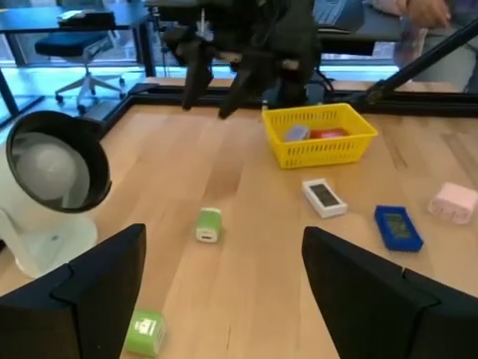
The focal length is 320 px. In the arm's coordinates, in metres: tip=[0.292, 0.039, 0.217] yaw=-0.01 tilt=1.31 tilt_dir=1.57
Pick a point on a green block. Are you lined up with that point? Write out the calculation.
Green block: at (146, 329)
Spot straight below the gripper: below the image
Offset right in the image ≈ -0.063 m
Offset up in the image ≈ 0.083 m
Image right, in the arm's axes = (cos(yaw), sin(yaw)) = (cos(-0.01), sin(-0.01)) = (1.000, -0.010)
Image up, in the arm's axes = (-sin(yaw), cos(yaw)) = (0.010, 1.000)
Move = offset right × image right + offset up × image up = -0.063 × (1.000, -0.010) + 0.083 × (0.010, 1.000) = (-0.062, 0.084) m
New position = tip + move = (0.292, 0.039) + (-0.062, 0.084) = (0.230, 0.123) m
Length of the move = √((-0.062)² + 0.084²) = 0.104 m
Lined up (within 0.02 m)? 0.104 ≥ 0.02, so no
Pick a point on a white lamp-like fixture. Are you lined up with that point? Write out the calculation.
White lamp-like fixture: at (41, 182)
Spot straight below the gripper: below the image
Offset right in the image ≈ -0.165 m
Offset up in the image ≈ 0.180 m
Image right, in the arm's axes = (cos(yaw), sin(yaw)) = (cos(-0.01), sin(-0.01)) = (1.000, -0.010)
Image up, in the arm's axes = (-sin(yaw), cos(yaw)) = (0.010, 1.000)
Move = offset right × image right + offset up × image up = -0.165 × (1.000, -0.010) + 0.180 × (0.010, 1.000) = (-0.163, 0.182) m
New position = tip + move = (0.292, 0.039) + (-0.163, 0.182) = (0.129, 0.221) m
Length of the move = √((-0.163)² + 0.182²) = 0.244 m
Lined up (within 0.02 m)? 0.244 ≥ 0.02, so no
